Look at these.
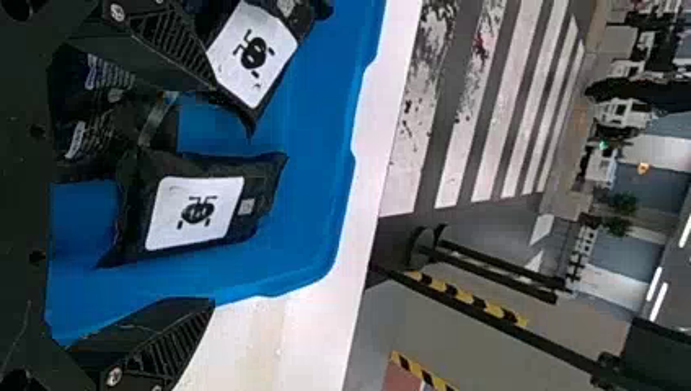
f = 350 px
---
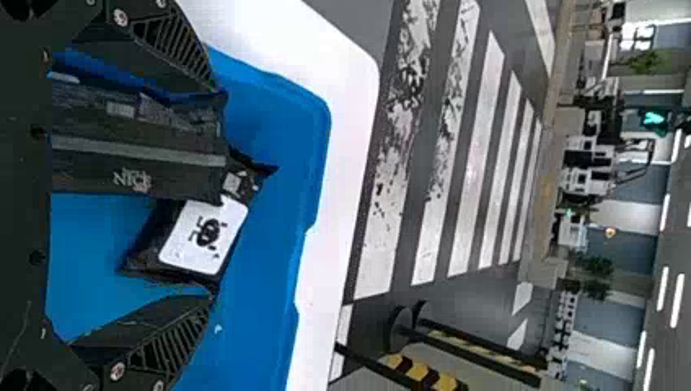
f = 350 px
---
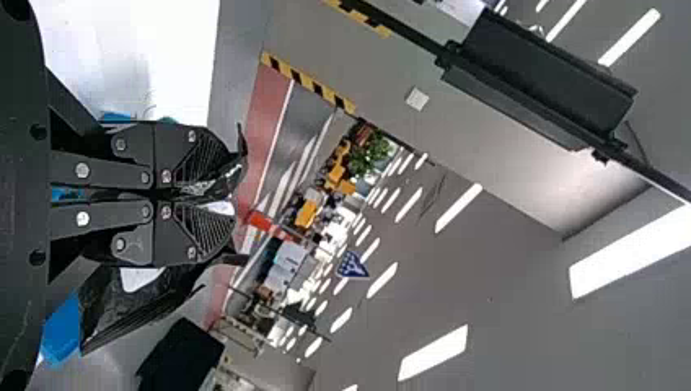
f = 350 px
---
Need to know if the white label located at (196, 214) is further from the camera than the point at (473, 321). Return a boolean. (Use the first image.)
false
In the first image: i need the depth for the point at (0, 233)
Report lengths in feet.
Relative to the camera, the point at (0, 233) sits at a depth of 0.3ft.
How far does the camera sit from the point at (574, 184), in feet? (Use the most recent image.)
The depth of the point at (574, 184) is 7.7ft.
